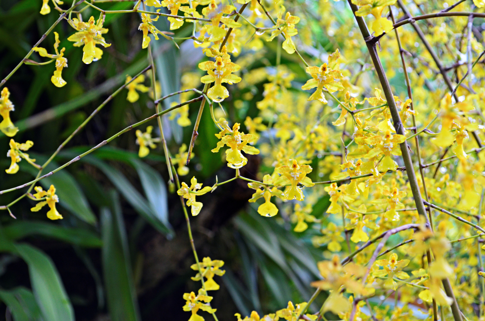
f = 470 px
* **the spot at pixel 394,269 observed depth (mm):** 294
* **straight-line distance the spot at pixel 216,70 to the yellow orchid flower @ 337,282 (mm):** 153
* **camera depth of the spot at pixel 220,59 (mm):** 287
